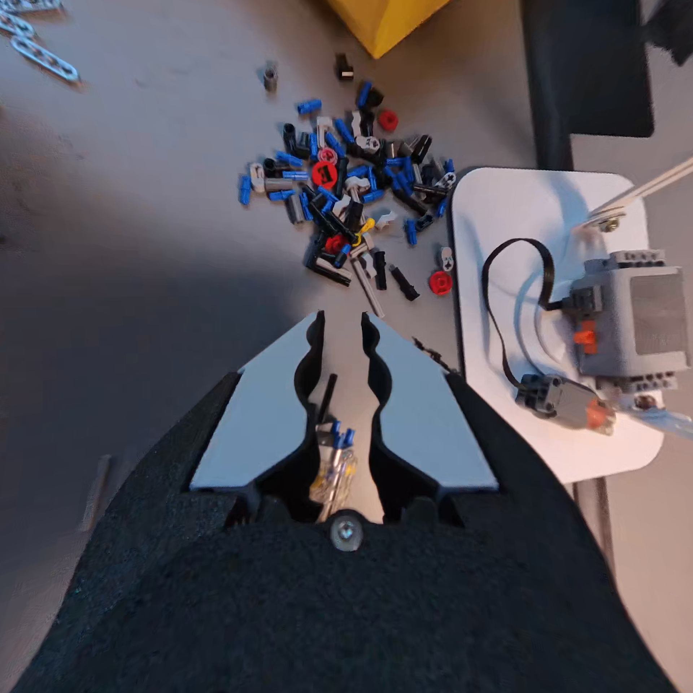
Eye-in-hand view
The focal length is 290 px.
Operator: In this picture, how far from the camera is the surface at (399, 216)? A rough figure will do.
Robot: 20 cm
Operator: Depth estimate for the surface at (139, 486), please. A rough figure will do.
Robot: 6 cm
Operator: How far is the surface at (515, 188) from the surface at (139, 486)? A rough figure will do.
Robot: 26 cm
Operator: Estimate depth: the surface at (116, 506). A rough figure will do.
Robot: 6 cm
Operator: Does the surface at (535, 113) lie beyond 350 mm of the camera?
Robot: no
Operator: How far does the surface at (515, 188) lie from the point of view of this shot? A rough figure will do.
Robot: 21 cm
